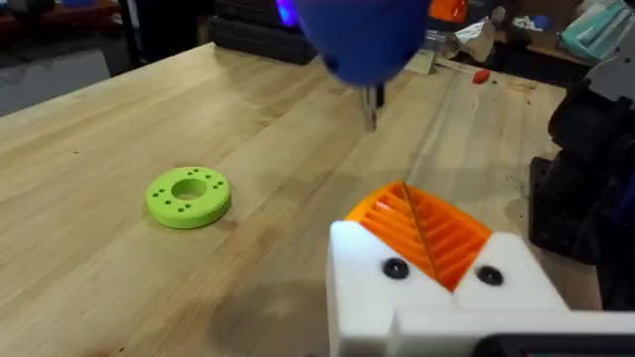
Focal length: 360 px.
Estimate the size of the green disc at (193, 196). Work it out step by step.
Physical span ≈ 8.4 cm
Edge pixels: (147, 202), (229, 192)
Span in pixels = √((229 − 147)² + (202 − 192)²) = 83 px
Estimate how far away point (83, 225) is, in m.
0.372
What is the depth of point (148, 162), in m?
0.466
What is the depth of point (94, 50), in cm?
141.8
